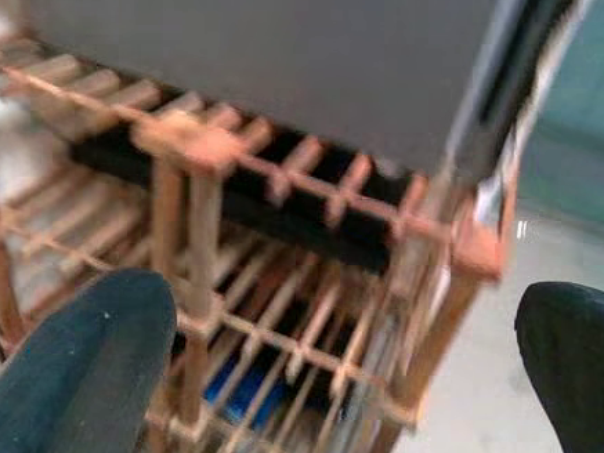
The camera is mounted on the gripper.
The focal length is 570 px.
Question: How far from the spot at x=133, y=409 is the spot at x=161, y=235? In inches, please. Round it. Just the number.
Answer: 17

Question: What's the as-the-crow-flies distance from the spot at x=347, y=7 to the spot at x=319, y=124? In inches, please. Round it. Just the number.
Answer: 4

Question: From the camera, how far is the spot at x=319, y=124? In inches, please. Round it. Just the number.
Answer: 19

Question: Is it the spot at x=192, y=289 or the spot at x=347, y=7 that's closer to the camera?
Answer: spot at x=347, y=7

Question: If I'm looking through this camera, how far away is the spot at x=133, y=409? In inches, please. Round it. Just the number.
Answer: 3

Question: Is the spot at x=161, y=235 nearer the camera than the spot at x=596, y=357 is?
Answer: No.

